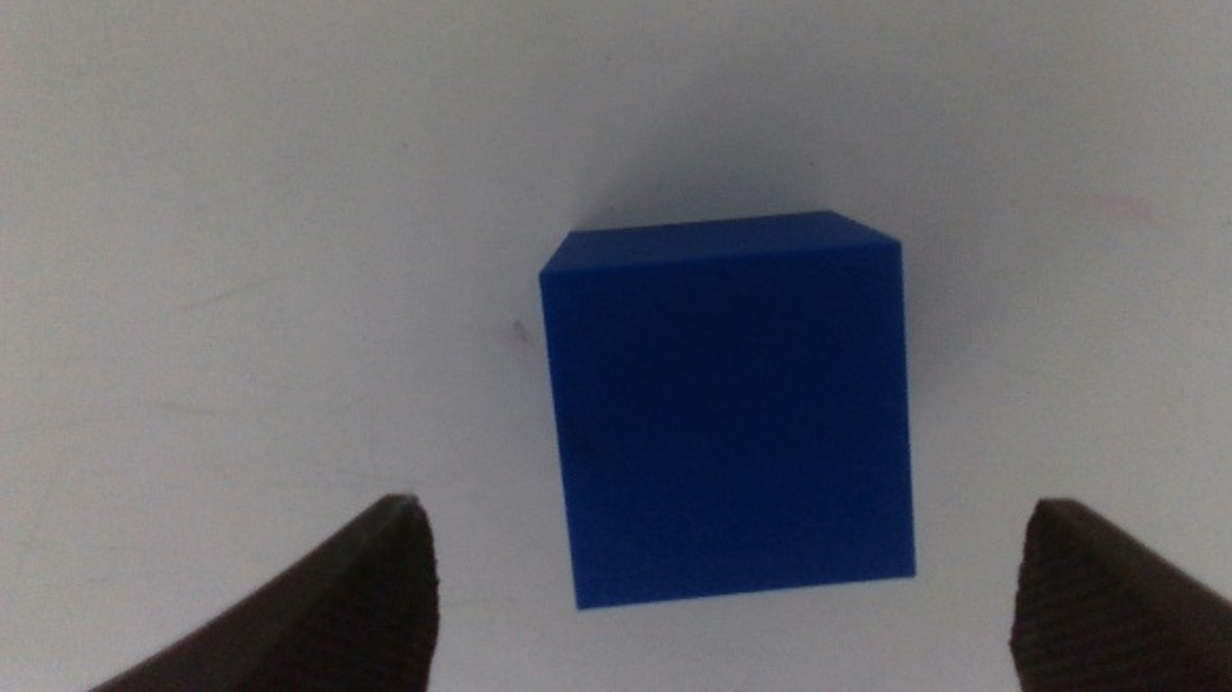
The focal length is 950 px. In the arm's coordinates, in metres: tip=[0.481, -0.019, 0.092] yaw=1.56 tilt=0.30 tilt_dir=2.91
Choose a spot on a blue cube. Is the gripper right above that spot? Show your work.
Blue cube: pixel (727, 320)
Spot straight below the gripper: (710, 538)
Gap right in the image: about 0.003 m
Gap up in the image: about 0.030 m
Image right, in the arm's axes = (cos(yaw), sin(yaw)) = (cos(1.56), sin(1.56)) = (0.011, 1.000)
Image up, in the arm's axes = (-sin(yaw), cos(yaw)) = (-1.000, 0.011)
Move = gap right * image right + gap up * image up = 0.003 * (0.011, 1.000) + 0.030 * (-1.000, 0.011) = (-0.030, 0.003) m
New position = tip + move = (0.481, -0.019) + (-0.030, 0.003) = (0.451, -0.016) m
Distance to move = sqrt((-0.030)^2 + 0.003^2) = 0.030 m
Lined up (within 0.02 m)? 0.030 >= 0.02, so no
